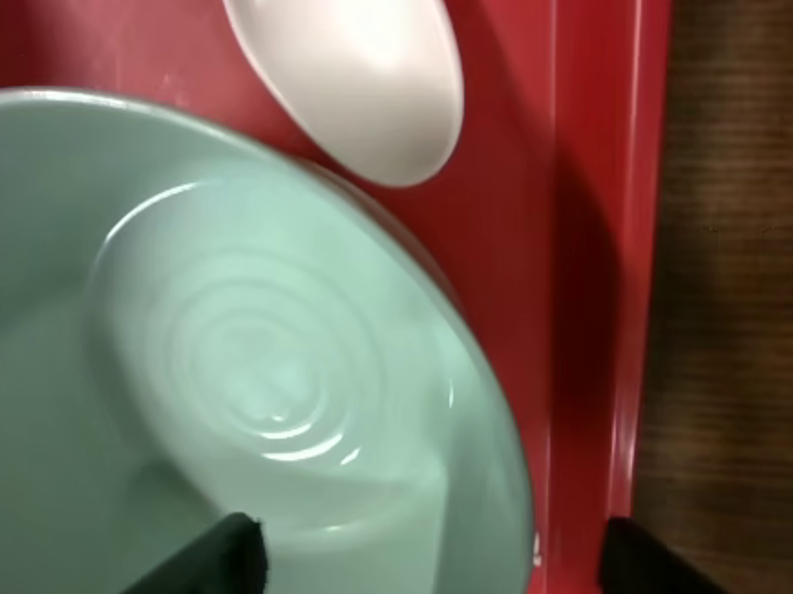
[request] Along the viewing direction, how far away is the white spoon seen at x=353, y=55? Give it in inches.
[reply] 4.0 in or so.
[request] What's the horizontal offset of the white spoon seen at x=353, y=55 from the tool tip in this view? Give it in inches.
[reply] Roughly 0.5 in to the left for the white spoon seen at x=353, y=55.
[request] In the gripper's frame, what's the up/down move from the current aim to the white spoon seen at x=353, y=55? Give it in inches.
[reply] Approximately 2.8 in up.
